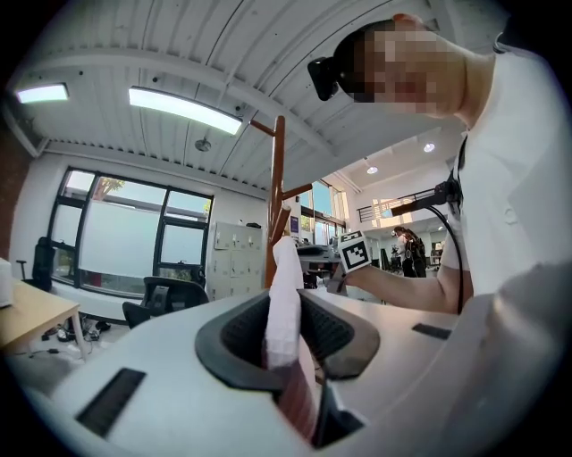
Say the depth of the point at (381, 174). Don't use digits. Sixteen feet.
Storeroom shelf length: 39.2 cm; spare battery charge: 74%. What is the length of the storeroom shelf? The storeroom shelf is 39.2 cm long.
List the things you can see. Person, wooden peg stand, white cloth-like item, black-and-white square marker, office chair, lockers, windows, ceiling lights, wooden table
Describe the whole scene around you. This is a bright indoor workspace with a white corrugated ceiling, long ceiling lights and dark-framed windows. A person in a white top, with their face blurred and a device strapped to their head, leans in on the right, and a brown wooden stand with pegs rises in the middle. In front of it is a white cloth-like item by the dark gripper, with office chairs, pale lockers and a light wooden table behind.
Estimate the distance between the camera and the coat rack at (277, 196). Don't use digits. One foot.
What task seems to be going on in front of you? A white cloth-like item seems to be being handled near a wooden peg stand, perhaps to hang it up or take it down.
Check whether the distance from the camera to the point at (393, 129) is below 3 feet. No.
